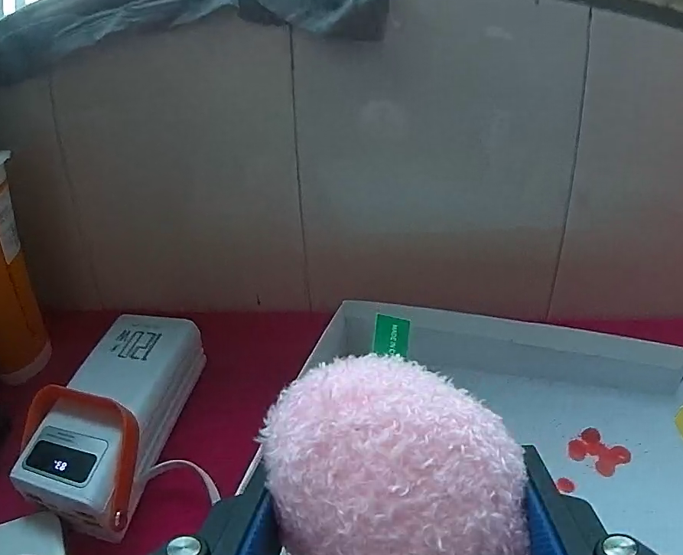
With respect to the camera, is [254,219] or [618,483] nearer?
[618,483]

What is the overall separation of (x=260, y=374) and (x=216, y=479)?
3.53 inches

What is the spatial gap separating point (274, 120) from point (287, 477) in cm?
26.7

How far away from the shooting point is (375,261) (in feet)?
1.167

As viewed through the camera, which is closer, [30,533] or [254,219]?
[30,533]

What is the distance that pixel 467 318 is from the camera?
29.7 cm

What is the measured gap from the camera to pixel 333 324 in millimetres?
300

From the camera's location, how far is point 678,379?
0.260 meters

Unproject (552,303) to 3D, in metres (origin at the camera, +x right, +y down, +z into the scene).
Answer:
(0.173, 0.019, 0.359)

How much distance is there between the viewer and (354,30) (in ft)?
0.860

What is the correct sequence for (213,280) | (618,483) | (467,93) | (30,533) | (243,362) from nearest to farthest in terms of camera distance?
(30,533) < (618,483) < (467,93) < (243,362) < (213,280)

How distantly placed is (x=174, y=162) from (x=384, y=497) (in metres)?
0.306

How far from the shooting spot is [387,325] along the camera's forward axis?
0.976 ft

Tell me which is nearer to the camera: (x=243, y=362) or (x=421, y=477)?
(x=421, y=477)

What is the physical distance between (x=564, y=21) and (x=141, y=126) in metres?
0.303

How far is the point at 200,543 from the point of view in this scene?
7.4 cm

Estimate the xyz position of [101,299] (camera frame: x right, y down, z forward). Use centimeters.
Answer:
(-22.1, 1.4, 39.2)

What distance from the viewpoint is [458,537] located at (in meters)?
0.079

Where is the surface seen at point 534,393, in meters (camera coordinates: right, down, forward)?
(0.126, 0.075, 0.284)

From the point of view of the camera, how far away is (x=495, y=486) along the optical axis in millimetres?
86

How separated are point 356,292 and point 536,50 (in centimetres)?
22.5

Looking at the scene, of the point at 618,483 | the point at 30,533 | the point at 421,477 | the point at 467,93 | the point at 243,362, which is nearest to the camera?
the point at 421,477

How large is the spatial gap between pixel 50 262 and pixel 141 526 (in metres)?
0.271
